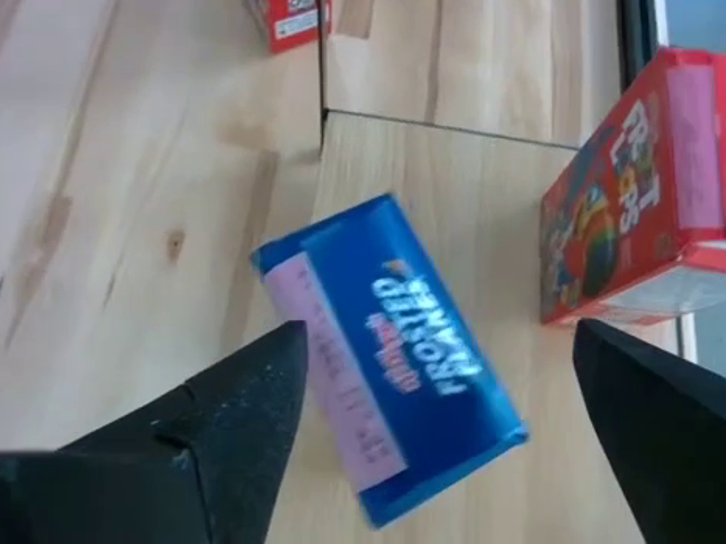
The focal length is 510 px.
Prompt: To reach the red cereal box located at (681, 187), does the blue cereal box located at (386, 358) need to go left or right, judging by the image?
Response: Right

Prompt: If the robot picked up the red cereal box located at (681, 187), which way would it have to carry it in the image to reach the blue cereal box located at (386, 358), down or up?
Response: Down

